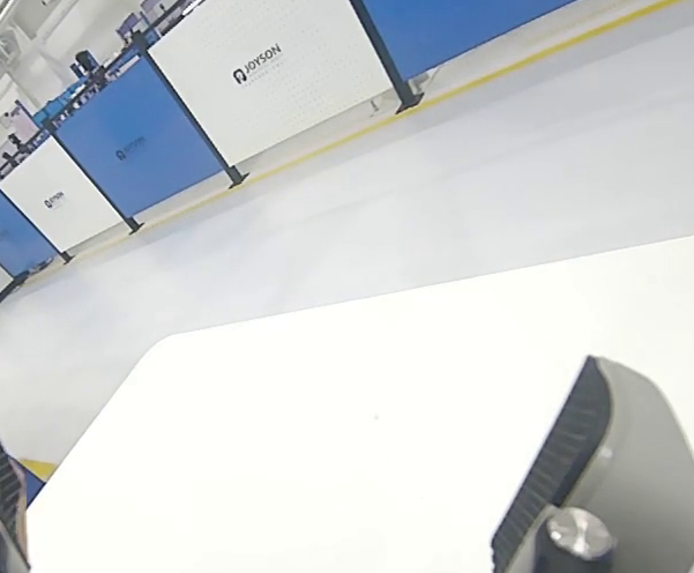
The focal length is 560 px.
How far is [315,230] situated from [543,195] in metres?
1.06

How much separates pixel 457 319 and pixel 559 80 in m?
2.35

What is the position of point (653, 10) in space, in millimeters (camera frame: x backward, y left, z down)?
(-2644, -1272, -1143)

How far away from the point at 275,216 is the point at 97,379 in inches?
51.82

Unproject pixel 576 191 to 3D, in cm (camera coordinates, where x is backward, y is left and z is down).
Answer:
(-187.7, -70.4, -28.8)

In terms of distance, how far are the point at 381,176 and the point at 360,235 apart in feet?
1.71

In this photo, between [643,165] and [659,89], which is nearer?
[643,165]

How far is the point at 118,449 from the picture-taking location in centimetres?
68.1

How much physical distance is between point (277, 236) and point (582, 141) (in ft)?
4.59

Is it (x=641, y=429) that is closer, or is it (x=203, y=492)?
(x=641, y=429)

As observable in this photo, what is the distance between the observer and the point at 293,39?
3420 mm

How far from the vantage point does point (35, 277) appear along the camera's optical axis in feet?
18.00

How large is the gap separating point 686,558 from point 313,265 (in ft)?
7.72

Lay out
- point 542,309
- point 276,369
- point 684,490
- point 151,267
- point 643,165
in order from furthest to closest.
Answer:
point 151,267 → point 643,165 → point 276,369 → point 542,309 → point 684,490

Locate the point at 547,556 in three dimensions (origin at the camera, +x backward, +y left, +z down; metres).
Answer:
(-0.071, -0.026, 0.034)

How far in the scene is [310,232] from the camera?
271.9 centimetres

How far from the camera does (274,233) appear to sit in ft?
9.74

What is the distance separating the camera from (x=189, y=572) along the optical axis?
45.5cm

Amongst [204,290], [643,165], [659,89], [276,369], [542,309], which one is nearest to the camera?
[542,309]

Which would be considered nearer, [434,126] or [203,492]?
[203,492]

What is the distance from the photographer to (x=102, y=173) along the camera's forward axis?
14.988 ft

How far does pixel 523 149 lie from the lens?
2283mm

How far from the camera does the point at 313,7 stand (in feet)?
10.75
